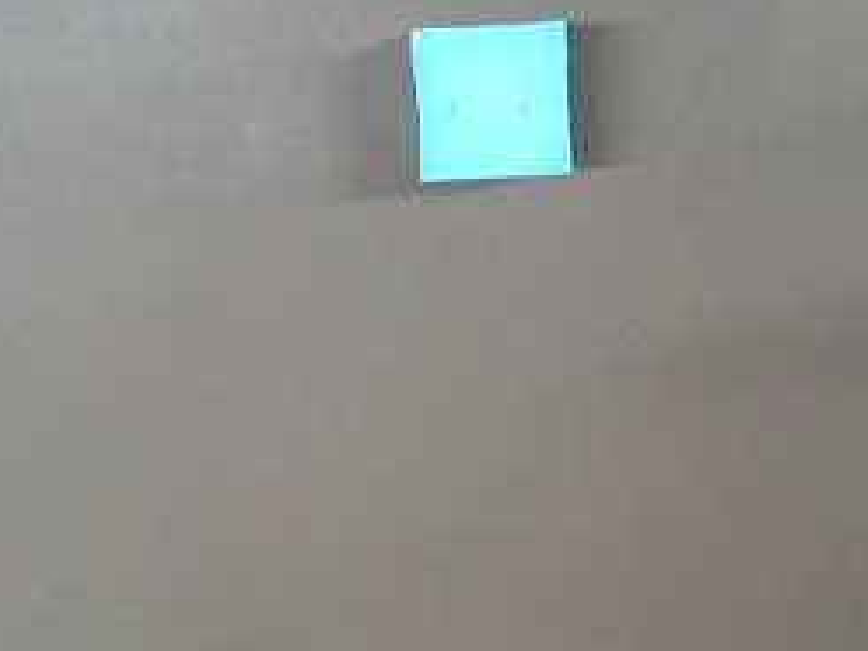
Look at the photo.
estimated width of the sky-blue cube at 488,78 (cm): 6.3
